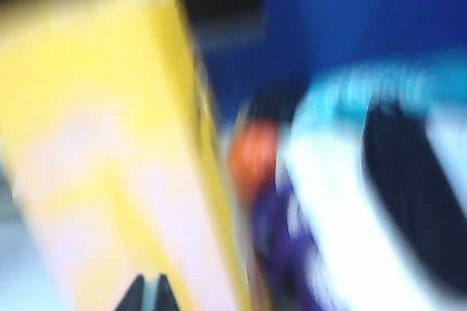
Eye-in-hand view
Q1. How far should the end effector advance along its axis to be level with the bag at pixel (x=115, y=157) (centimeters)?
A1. 12.4

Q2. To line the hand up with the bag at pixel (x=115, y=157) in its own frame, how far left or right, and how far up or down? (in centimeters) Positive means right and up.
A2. (-3.3, -7.2)

